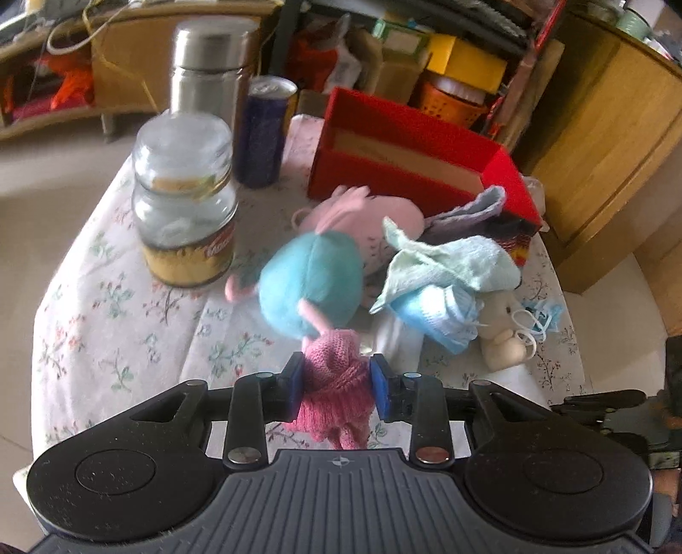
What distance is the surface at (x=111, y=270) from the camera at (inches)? 9.0 in
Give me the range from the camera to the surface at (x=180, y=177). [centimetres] 15.2 cm
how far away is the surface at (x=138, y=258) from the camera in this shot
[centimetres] 24.4 cm
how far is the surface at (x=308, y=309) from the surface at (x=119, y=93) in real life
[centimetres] 78.1 cm
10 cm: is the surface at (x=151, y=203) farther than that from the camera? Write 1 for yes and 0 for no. 1
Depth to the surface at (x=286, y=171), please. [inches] 13.9 in
